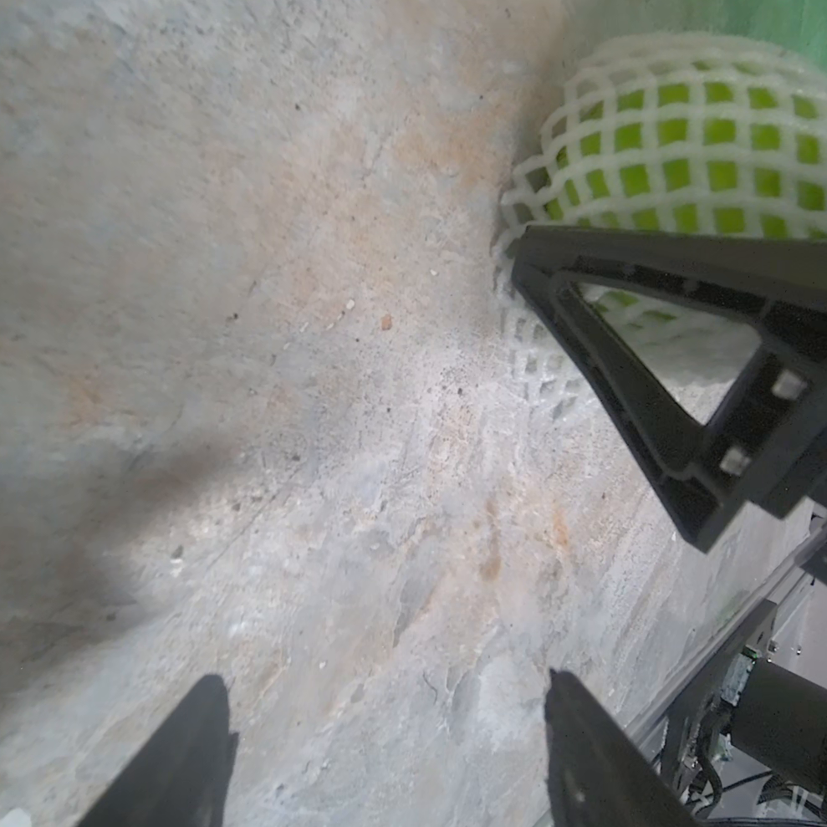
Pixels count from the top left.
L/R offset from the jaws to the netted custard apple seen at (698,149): 72 millimeters right
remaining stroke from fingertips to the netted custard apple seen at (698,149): 77 millimeters
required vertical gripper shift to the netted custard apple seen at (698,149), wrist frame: 72 millimeters up
